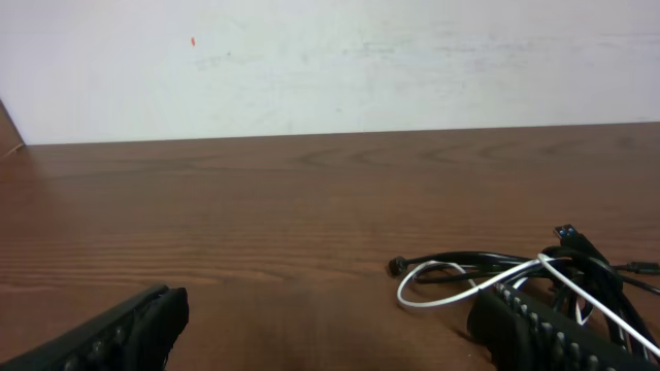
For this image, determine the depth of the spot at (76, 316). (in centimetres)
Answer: 28.6 centimetres
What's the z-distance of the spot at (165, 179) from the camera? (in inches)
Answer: 19.1 inches
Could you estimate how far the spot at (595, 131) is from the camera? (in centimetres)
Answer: 58.3 centimetres
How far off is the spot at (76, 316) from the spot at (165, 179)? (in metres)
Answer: 0.236 metres
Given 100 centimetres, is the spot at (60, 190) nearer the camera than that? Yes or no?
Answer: yes
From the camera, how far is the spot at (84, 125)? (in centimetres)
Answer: 59.3 centimetres
